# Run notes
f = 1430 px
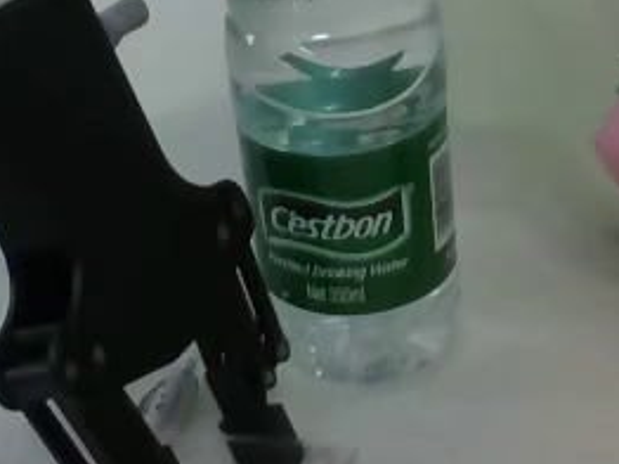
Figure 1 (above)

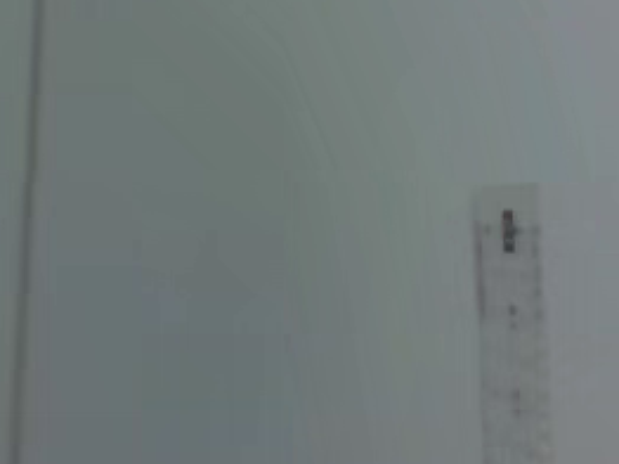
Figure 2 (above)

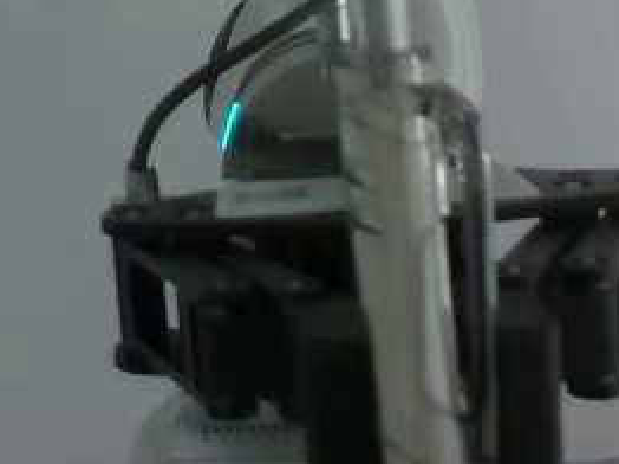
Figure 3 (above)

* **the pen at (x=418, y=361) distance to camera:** 10.9 inches.
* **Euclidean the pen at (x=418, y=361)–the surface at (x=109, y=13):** 22.8 inches.
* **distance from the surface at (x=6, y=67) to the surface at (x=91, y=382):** 8.1 inches.
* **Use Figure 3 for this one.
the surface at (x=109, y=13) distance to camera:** 32.2 inches.
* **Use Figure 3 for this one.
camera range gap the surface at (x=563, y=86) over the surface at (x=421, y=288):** 25.1 inches.
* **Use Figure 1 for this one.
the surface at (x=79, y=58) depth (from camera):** 12.5 inches.
